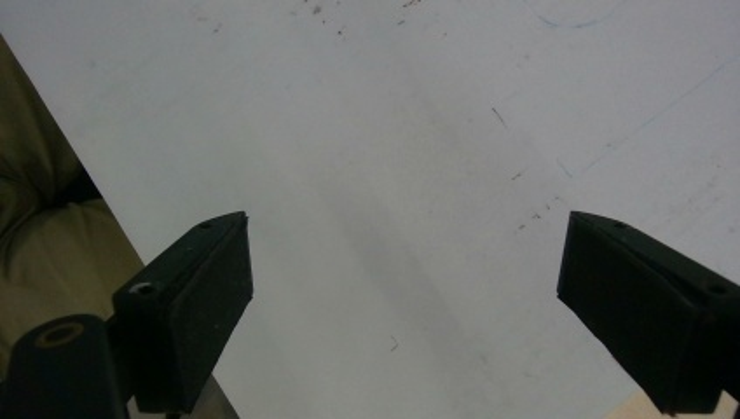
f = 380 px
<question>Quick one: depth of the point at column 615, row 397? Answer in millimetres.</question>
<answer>221 millimeters</answer>
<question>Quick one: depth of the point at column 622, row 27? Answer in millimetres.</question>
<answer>249 millimeters</answer>
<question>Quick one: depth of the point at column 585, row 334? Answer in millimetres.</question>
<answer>225 millimeters</answer>
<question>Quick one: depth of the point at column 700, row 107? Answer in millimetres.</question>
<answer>241 millimeters</answer>
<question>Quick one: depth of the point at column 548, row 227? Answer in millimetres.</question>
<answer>234 millimeters</answer>
